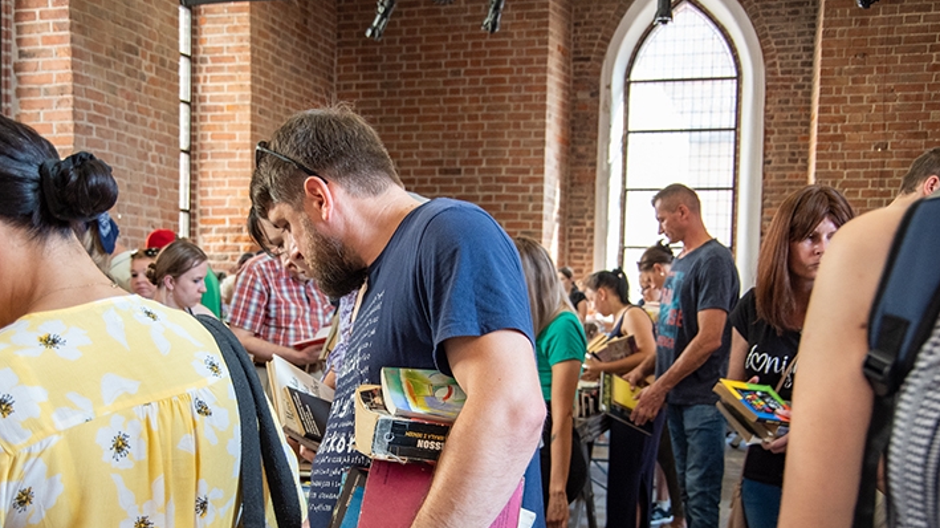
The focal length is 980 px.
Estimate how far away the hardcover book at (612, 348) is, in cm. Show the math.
Edges: (588, 350), (636, 347)
True size: about 29.7 cm
Apparent size = sqrt((636 - 588)^2 + (350 - 347)^2) = 48 px
Depth = focal length * true size / apparent size = 980 * 29.7 / 48 = 606.4 cm
